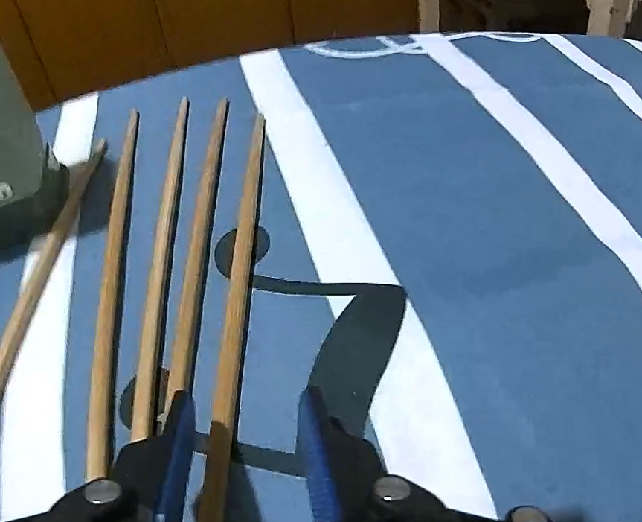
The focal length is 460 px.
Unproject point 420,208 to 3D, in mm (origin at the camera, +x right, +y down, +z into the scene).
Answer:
(45, -23, 200)

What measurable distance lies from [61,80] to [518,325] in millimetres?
1440

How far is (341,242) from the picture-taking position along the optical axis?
18.9cm

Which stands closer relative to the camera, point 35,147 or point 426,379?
point 426,379

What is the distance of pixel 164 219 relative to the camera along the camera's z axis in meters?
0.195

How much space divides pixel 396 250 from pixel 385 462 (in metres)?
0.085

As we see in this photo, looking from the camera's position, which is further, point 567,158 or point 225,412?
point 567,158

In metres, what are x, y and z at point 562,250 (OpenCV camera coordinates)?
(0.107, -0.006, 0.182)

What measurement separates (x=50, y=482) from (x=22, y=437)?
0.023 m

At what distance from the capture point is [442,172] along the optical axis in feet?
0.711

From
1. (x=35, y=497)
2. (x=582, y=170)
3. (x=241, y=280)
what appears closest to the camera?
(x=35, y=497)

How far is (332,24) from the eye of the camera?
1312 millimetres

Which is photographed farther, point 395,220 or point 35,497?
point 395,220

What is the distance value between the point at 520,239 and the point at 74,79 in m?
1.402

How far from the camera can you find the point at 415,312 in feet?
0.542

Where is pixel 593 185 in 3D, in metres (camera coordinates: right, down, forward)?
(0.146, -0.041, 0.211)

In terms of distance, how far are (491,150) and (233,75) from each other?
174mm

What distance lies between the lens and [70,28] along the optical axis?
1.056 m

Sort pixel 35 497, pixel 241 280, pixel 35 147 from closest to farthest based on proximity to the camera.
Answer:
pixel 35 497
pixel 241 280
pixel 35 147

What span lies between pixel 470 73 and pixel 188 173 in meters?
0.200

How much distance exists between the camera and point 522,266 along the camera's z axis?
178 millimetres

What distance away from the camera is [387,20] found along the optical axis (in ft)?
4.405

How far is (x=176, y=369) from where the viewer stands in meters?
0.147
